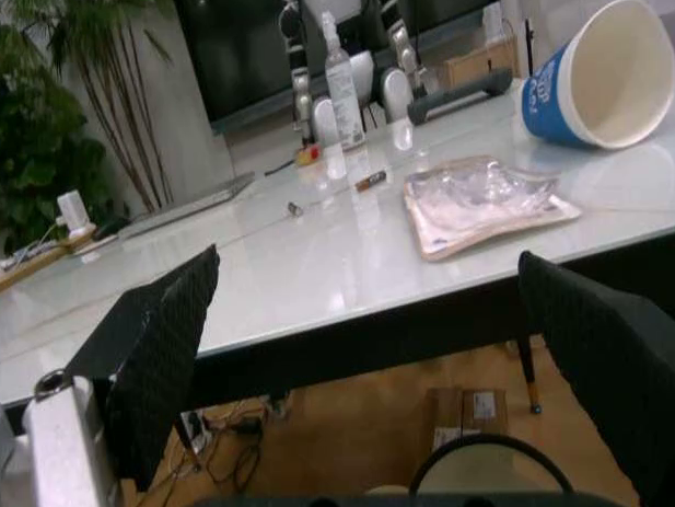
Measured from the camera, the closer of point [163, 151] and point [143, 370] is point [143, 370].
From the viewpoint of this photo, point [353, 141] is 0.77 meters away.
Comparing point [279, 482] and point [415, 166], the more distant object is point [279, 482].
